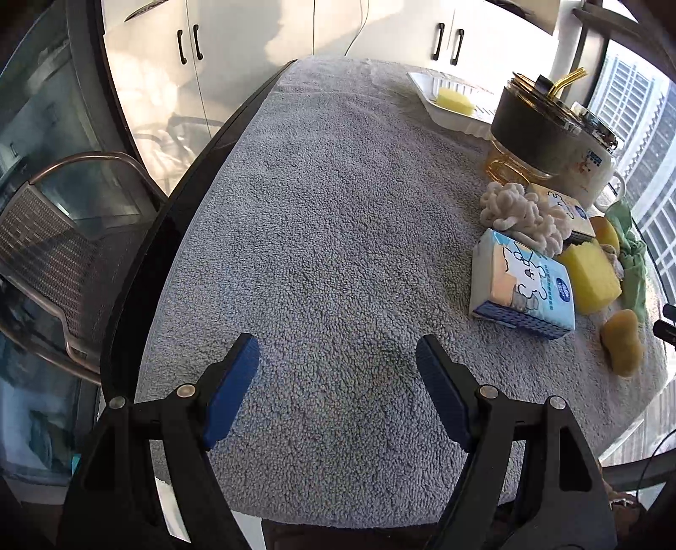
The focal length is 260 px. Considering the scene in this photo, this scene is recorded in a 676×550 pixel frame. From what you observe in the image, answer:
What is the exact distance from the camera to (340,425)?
105 mm

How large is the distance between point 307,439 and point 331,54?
2.707 feet

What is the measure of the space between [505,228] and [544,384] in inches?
4.23

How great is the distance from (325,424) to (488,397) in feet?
0.239

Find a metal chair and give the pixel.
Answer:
[64, 237]

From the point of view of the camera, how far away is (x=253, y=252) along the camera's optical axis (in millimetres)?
156

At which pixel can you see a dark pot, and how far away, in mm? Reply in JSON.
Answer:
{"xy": [532, 127], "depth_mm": 145}

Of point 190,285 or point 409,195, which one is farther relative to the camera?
point 409,195

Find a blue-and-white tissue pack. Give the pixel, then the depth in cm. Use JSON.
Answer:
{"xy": [522, 286], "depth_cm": 11.9}

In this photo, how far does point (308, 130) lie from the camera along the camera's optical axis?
0.798 feet

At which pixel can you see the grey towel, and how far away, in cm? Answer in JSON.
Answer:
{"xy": [330, 220], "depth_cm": 17.3}

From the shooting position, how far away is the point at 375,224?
171mm

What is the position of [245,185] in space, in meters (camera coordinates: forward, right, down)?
(0.190, -0.071, -0.067)

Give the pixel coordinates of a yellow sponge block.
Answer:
(592,275)

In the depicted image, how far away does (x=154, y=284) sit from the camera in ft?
0.459

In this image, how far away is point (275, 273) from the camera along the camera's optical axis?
0.147 metres

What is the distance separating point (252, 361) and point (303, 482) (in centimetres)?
6.2

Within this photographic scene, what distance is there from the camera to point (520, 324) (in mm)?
125

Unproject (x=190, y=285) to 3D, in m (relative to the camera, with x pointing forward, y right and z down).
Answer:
(0.140, -0.087, 0.009)

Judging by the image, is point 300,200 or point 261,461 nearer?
point 261,461

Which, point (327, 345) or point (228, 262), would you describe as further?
point (228, 262)

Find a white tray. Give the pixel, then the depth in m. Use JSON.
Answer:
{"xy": [448, 112], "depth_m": 0.237}

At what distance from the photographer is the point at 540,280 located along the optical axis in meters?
0.122
